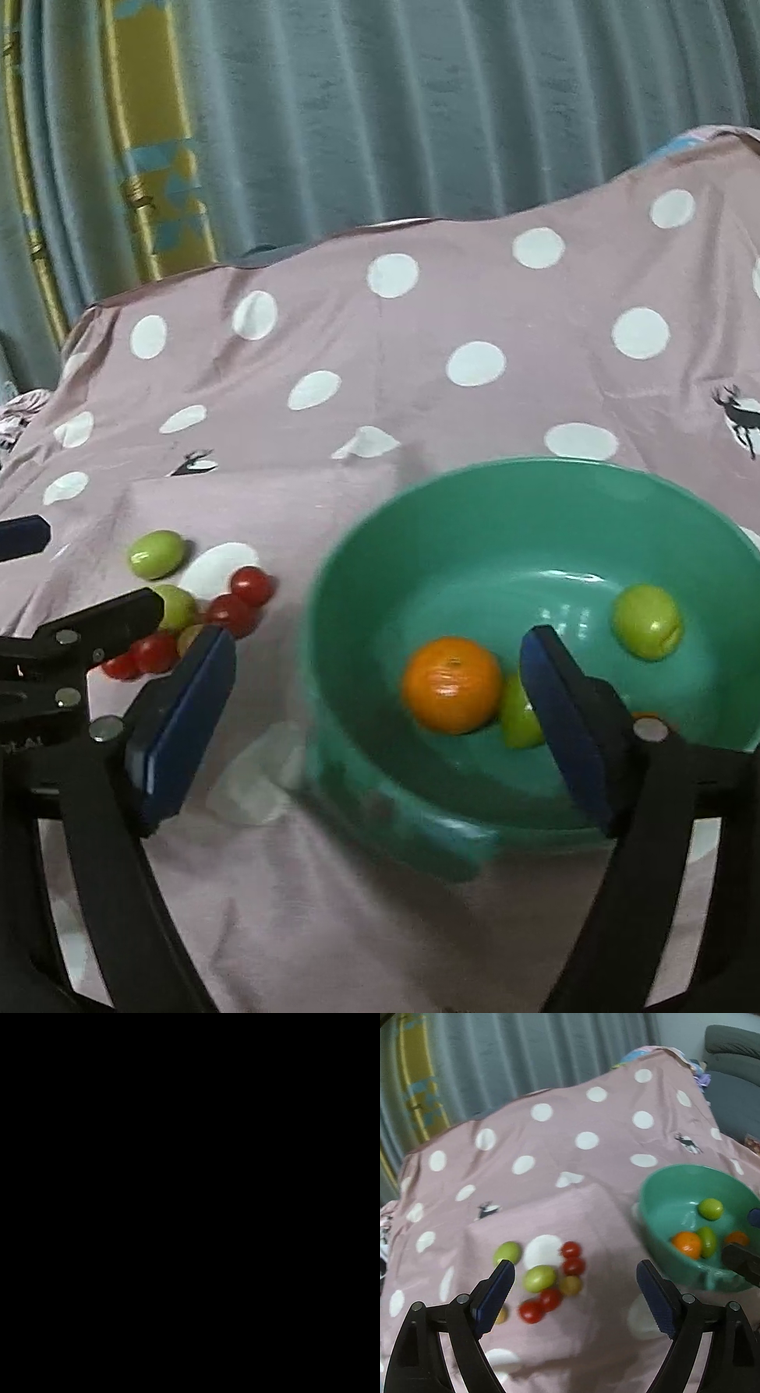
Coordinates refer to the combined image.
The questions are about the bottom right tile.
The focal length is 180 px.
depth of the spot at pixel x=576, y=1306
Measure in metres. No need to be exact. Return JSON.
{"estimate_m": 0.20}

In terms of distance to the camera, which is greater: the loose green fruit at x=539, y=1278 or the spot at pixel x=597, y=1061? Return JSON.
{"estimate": "spot at pixel x=597, y=1061"}

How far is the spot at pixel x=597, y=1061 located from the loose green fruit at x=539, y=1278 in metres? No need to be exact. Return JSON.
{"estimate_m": 1.14}

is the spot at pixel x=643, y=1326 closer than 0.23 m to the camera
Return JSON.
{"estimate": true}

